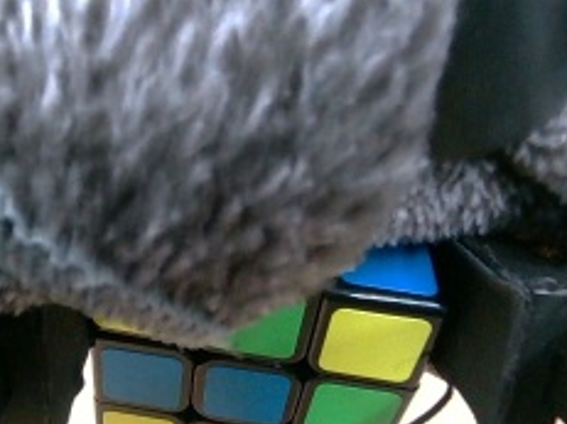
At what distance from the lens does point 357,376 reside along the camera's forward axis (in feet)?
0.354

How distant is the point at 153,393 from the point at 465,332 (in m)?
0.063

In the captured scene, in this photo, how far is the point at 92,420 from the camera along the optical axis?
178 millimetres

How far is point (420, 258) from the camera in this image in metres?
0.103

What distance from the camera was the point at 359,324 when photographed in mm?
101

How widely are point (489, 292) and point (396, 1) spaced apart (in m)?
0.059

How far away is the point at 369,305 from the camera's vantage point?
3.86 inches

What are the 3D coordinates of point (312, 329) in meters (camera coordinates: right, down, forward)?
(0.005, 0.022, 0.101)

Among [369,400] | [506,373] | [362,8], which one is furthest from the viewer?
[369,400]

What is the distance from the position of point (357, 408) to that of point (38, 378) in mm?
64

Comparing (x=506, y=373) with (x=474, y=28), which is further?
(x=506, y=373)

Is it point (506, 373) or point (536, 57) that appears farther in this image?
point (506, 373)

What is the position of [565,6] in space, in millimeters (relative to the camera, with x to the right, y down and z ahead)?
(26, -19, 55)

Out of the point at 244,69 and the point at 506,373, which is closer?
the point at 244,69

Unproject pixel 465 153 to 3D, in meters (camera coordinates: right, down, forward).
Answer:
(0.019, -0.006, 0.059)

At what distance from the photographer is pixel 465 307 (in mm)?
99

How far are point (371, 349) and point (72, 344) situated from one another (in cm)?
5.7

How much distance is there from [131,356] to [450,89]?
0.269 ft

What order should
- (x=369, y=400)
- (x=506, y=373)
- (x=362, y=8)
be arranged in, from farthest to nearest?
1. (x=369, y=400)
2. (x=506, y=373)
3. (x=362, y=8)

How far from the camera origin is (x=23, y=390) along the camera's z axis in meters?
0.084

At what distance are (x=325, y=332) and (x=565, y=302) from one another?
0.126 feet

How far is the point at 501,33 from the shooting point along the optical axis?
0.172ft

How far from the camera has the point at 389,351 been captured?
10.5 centimetres
